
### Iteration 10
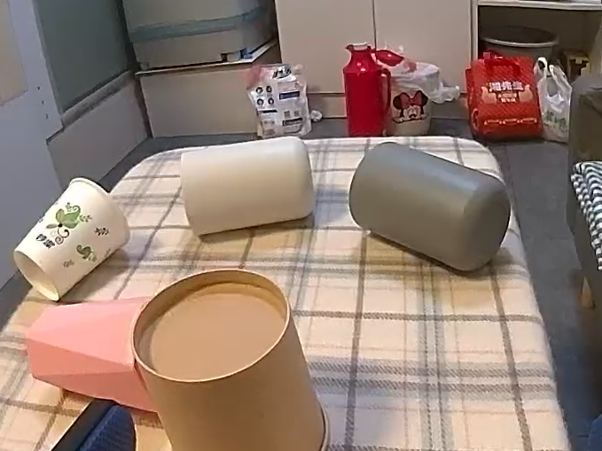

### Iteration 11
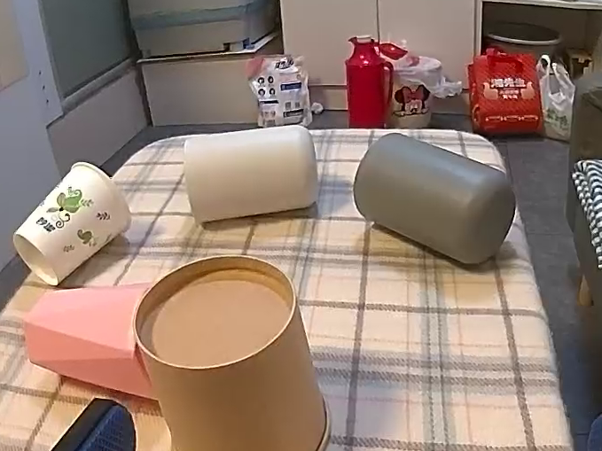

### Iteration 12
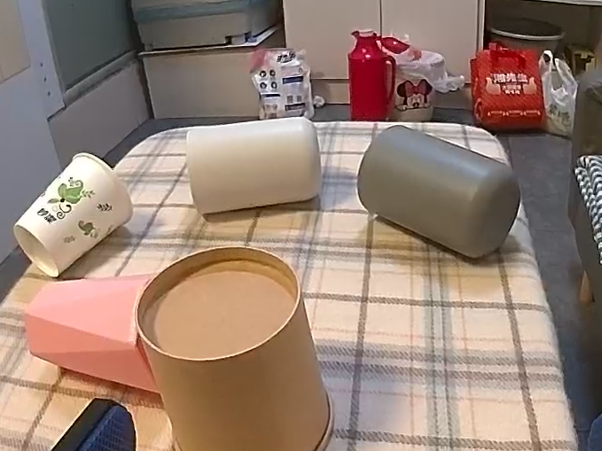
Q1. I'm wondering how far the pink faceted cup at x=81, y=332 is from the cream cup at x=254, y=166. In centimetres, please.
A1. Estimated: 19.6 cm.

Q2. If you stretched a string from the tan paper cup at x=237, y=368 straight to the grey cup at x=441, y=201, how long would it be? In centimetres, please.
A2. They're about 20.6 cm apart.

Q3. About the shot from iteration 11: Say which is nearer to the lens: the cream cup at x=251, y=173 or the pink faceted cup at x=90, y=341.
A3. The pink faceted cup is closest.

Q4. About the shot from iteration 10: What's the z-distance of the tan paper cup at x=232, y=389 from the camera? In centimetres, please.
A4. The depth is 21.0 cm.

